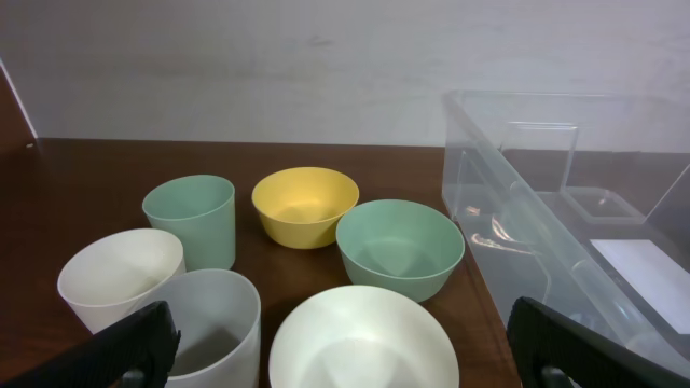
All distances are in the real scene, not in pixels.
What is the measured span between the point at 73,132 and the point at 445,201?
2.158 ft

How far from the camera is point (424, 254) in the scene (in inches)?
14.61

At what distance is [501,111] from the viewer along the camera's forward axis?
1.435 feet

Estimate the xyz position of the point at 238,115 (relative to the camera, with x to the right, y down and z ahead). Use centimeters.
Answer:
(-18.7, -13.7, 60.6)

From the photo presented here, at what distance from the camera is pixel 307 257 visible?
37.2 centimetres

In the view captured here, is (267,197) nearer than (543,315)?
No

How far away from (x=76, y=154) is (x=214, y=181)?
15.76 inches

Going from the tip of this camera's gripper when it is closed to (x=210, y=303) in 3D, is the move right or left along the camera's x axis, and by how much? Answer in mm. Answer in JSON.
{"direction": "left", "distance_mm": 97}

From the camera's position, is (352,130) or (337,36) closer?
(337,36)

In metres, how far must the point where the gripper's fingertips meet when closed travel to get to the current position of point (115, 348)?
0.052

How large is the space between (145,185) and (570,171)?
0.597m

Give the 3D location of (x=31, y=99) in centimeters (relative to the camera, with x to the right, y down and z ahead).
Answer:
(-54.4, -16.5, 59.9)

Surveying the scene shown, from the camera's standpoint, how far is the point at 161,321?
0.089m

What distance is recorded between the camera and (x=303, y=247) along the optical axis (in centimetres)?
36.8

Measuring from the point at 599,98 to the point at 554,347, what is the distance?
0.470 meters

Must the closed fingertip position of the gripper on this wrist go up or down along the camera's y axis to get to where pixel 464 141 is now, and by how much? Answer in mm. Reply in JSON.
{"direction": "up", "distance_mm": 87}

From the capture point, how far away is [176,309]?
0.239m

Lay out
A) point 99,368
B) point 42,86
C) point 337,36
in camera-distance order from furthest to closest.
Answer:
point 42,86 > point 337,36 > point 99,368

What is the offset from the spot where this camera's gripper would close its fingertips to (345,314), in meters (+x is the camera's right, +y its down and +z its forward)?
(0.000, 0.058, 0.173)

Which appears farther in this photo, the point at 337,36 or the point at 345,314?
the point at 337,36

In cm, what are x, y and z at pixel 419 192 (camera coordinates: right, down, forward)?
(10.3, -0.4, 49.3)

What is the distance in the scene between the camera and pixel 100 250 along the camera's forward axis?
0.884 ft

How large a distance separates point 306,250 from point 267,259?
4.2cm

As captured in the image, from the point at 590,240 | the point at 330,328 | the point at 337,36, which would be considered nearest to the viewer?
the point at 330,328

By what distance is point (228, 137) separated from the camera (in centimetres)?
62.7

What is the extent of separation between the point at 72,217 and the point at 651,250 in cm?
68.3

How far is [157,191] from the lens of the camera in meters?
0.320
